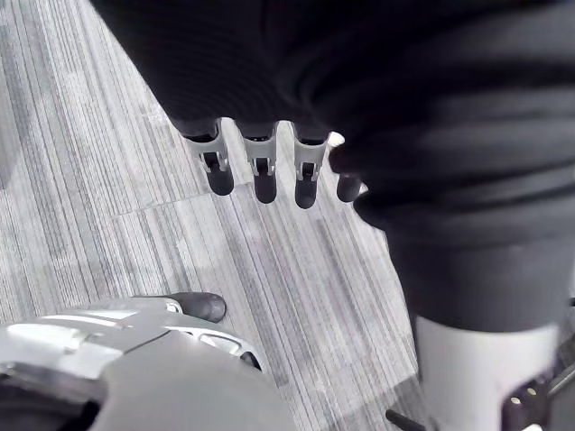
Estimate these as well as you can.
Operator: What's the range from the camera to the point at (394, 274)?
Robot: It's roughly 65.5 cm from the lens.
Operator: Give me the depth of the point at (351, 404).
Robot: I'd say 58.0 cm.
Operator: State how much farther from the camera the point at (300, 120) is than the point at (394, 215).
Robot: Approximately 3.0 cm.
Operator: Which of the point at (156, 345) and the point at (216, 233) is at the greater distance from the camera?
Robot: The point at (216, 233).
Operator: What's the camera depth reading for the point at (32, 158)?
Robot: 54.4 cm, roughly.
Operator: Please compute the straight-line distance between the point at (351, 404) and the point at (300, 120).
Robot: Somewhere around 67.3 cm.
